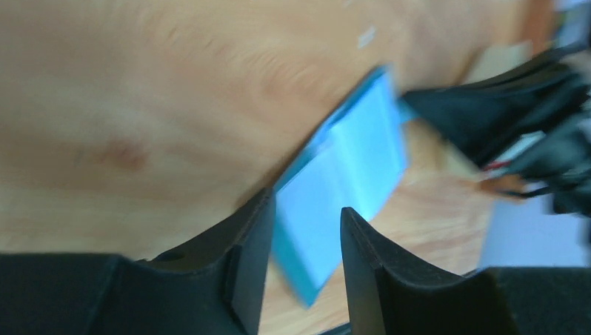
- lens-to-spot at [485, 193] distance: 60 cm.
- true distance the spot at [225, 114] to the spot at [314, 236]: 11 cm.
- estimated depth of the spot at [571, 62]: 22 cm.
- measured depth of the spot at [225, 114]: 15 cm.
- viewer distance to the spot at [385, 118]: 25 cm.
- which nearer the spot at [314, 236] vs the spot at [232, 113]: The spot at [232, 113].
- real distance the spot at [232, 113] to the spot at [44, 214]: 8 cm.
